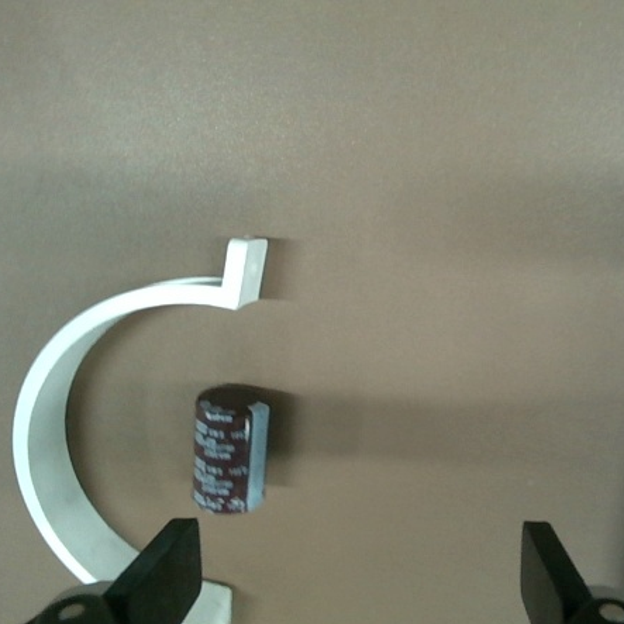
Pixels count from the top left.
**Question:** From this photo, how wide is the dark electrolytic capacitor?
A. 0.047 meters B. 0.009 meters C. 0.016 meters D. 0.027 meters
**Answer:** D

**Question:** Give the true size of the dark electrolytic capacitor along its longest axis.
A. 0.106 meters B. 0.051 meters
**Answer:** B

